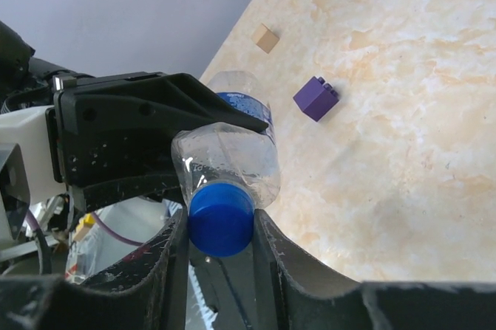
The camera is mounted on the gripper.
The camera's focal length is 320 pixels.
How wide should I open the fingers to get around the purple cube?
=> 44mm.
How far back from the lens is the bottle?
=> 165mm.
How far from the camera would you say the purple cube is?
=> 385mm.
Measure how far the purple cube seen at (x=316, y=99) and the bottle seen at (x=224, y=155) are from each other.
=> 256mm.
